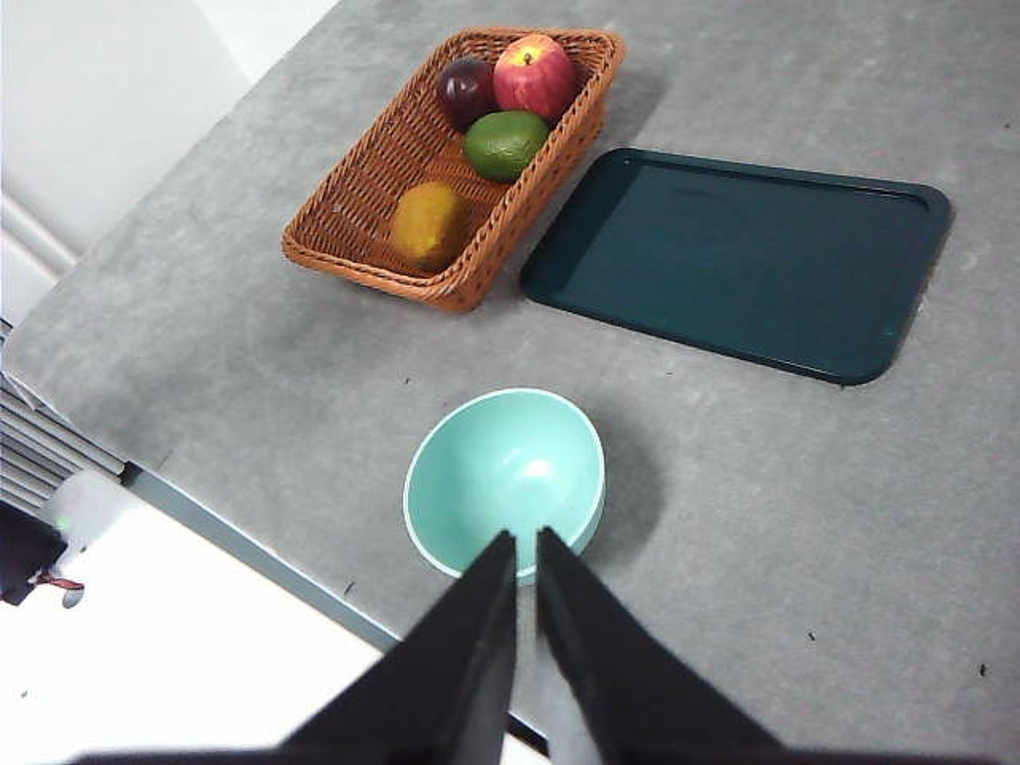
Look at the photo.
If this photo were rotated 360 degrees, which side would the wicker basket located at column 338, row 231 be on, right or left? left
To drag the wicker basket located at column 338, row 231 toward the centre of the photo, which way should it be pulled, right or left? right
